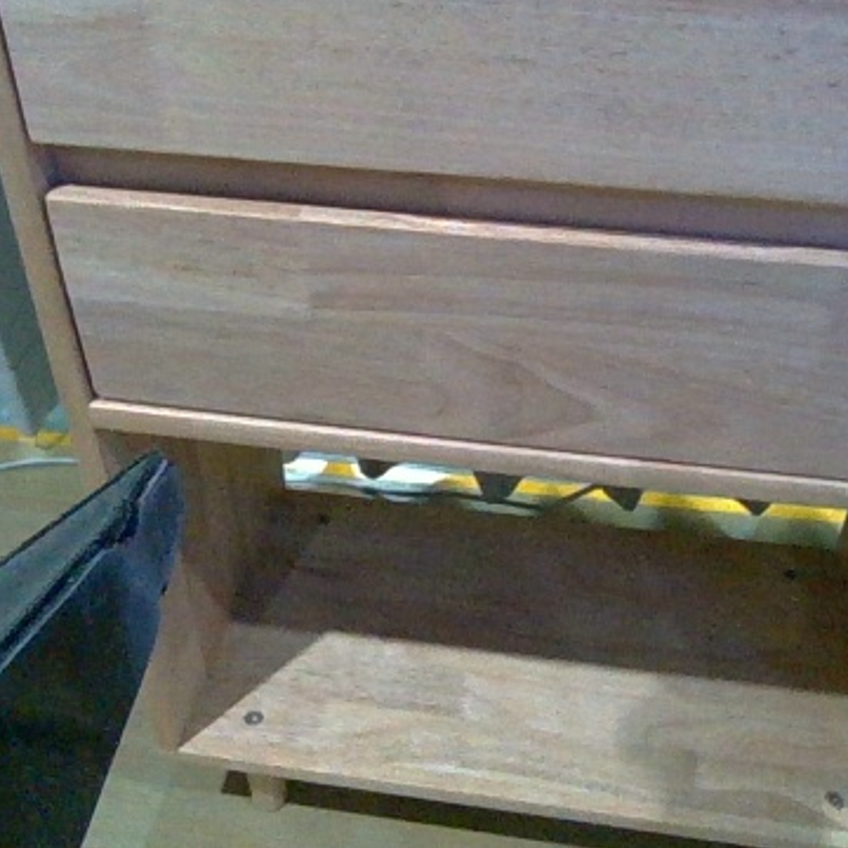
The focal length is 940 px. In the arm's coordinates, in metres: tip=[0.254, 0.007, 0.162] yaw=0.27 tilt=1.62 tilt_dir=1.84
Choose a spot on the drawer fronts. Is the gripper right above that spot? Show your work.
Drawer fronts: at (611, 27)
Going straight down, the gripper lands: below the picture
Error right in the picture ≈ 0.050 m
Error up in the picture ≈ 0.303 m
Picture right, in the arm's axes = (cos(yaw), sin(yaw)) = (cos(0.27), sin(0.27)) = (0.964, 0.267)
Picture up, in the arm's axes = (-sin(yaw), cos(yaw)) = (-0.267, 0.964)
Move = error right × picture right + error up × picture up = 0.050 × (0.964, 0.267) + 0.303 × (-0.267, 0.964) = (-0.033, 0.305) m
Goal = tip + move = (0.254, 0.007) + (-0.033, 0.305) = (0.221, 0.312) m
Distance to move = √((-0.033)² + 0.305²) = 0.307 m
Lined up (within 0.02 m)? 0.307 ≥ 0.02, so no
